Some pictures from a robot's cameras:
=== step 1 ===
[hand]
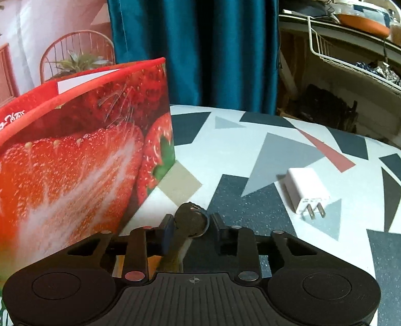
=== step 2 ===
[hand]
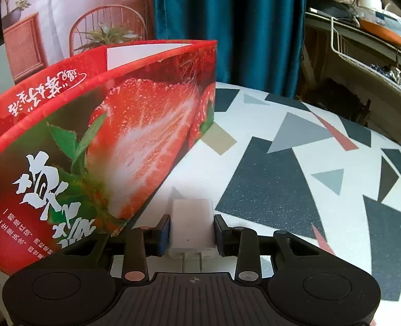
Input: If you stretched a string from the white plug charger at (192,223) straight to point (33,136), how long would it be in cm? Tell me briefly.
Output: Roughly 11 cm in a straight line.
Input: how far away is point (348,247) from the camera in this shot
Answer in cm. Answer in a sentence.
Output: Its depth is about 15 cm.
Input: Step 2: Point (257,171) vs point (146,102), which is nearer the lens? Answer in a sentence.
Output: Point (146,102) is nearer the lens.
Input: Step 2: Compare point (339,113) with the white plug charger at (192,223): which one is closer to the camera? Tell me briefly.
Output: Looks like the white plug charger at (192,223).
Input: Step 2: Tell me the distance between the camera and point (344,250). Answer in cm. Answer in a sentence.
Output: The camera is 15 cm from point (344,250).
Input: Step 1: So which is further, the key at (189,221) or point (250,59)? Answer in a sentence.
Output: The more distant is point (250,59).
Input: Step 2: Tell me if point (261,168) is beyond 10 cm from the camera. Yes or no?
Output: Yes
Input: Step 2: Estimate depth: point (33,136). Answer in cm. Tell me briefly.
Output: Looks like 7 cm.
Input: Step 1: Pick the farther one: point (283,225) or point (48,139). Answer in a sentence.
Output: My answer is point (283,225).
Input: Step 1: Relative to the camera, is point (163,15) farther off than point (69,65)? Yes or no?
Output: No
